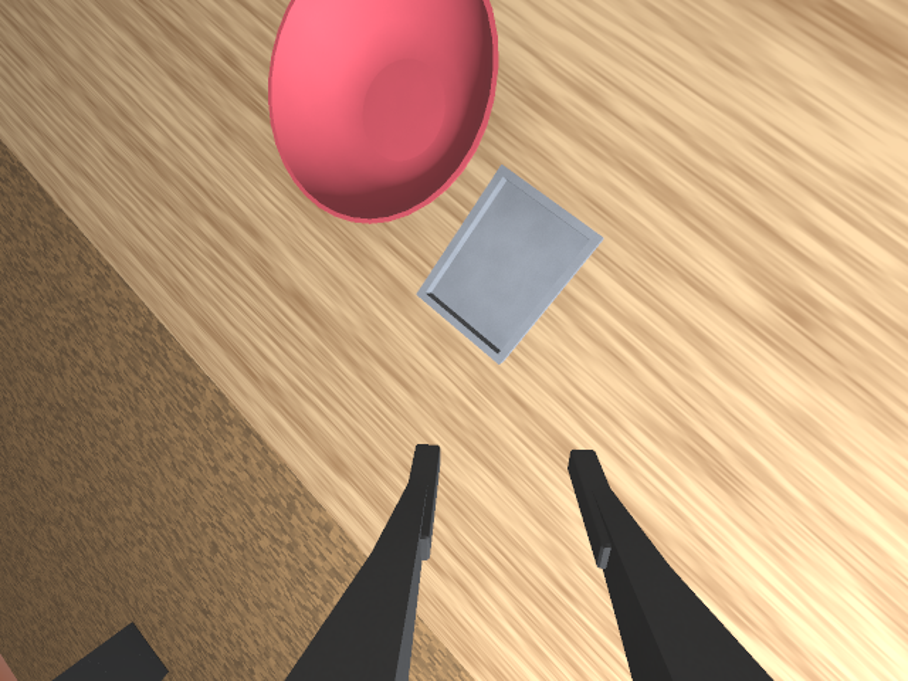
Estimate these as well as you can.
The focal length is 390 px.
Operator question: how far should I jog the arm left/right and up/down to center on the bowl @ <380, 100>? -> 7.7 cm left / 11.2 cm up.
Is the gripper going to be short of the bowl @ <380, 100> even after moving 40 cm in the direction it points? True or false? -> False.
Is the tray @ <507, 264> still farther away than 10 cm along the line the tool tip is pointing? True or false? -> True.
